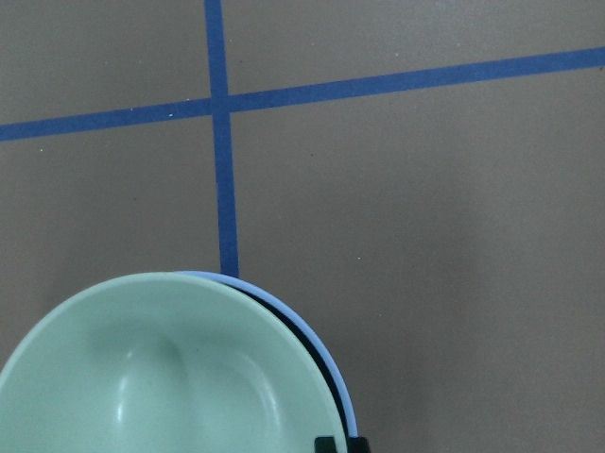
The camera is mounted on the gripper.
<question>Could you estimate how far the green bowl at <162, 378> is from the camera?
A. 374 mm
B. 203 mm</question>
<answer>B. 203 mm</answer>
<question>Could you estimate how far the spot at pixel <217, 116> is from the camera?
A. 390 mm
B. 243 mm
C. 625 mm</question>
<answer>B. 243 mm</answer>
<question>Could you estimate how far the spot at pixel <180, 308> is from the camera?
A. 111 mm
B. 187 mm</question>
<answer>B. 187 mm</answer>
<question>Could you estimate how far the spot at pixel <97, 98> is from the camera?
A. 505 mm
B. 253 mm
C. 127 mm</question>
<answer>B. 253 mm</answer>
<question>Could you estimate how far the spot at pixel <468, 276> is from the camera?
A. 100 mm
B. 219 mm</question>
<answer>B. 219 mm</answer>
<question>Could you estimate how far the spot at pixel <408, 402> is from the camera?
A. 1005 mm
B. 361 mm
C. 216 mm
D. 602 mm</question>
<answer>C. 216 mm</answer>
